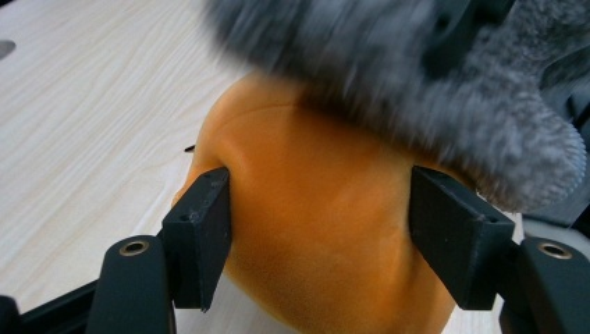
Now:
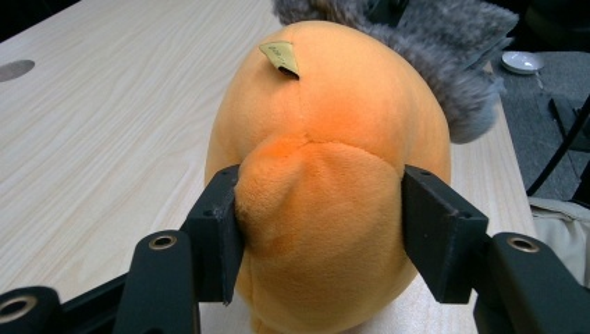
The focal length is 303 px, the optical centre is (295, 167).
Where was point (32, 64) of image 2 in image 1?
[13, 46]
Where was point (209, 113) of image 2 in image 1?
[193, 121]
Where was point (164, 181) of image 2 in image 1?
[137, 200]
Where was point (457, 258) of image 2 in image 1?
on the gripper
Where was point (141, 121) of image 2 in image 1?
[120, 125]
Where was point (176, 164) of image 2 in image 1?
[151, 181]
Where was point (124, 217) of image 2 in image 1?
[91, 240]
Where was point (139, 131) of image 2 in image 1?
[117, 137]
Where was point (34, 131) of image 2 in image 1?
[7, 128]
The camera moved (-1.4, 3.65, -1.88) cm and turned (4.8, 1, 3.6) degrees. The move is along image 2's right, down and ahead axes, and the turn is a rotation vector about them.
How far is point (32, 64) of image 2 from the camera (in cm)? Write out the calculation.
In image 1: (13, 46)
Lens distortion: small
Corrected for the turn = (13, 46) rotated by (-4.8, -1, -3.6) degrees = (5, 90)
Shift in x = 5 - 32 = -27 px
Pixels from centre = 5 - 295 = -290 px
Depth = (focal length * move right - pixels from centre * move ahead) / shift = (303 * (-1.4) - (-290) * (-1.88)) / (-27) = (-424.2 - 545.2) / (-27) = -969.4 / (-27) = 35.9 cm
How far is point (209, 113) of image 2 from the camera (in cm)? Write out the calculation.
In image 1: (193, 121)
Lens distortion: small
Corrected for the turn = (193, 121) rotated by (-4.8, -1, -3.6) degrees = (186, 153)
Shift in y = 153 - 113 = 40 px
Pixels from centre = 153 - 167 = -14 px
Depth = (focal length * move down - pixels from centre * move ahead) / shift = (303 * 3.65 - (-14) * (-1.88)) / 40 = (1105.95 - 26.32) / 40 = 1079.63 / 40 = 27.0 cm
